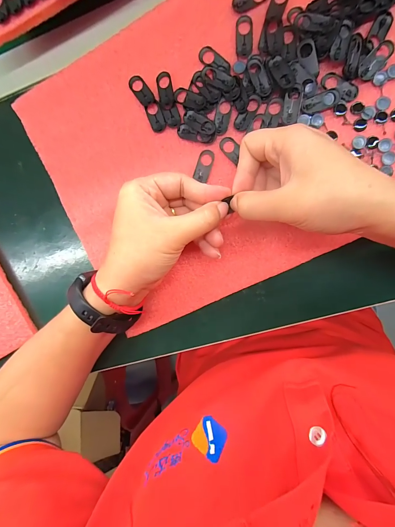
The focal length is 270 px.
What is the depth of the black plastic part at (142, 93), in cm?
24.6
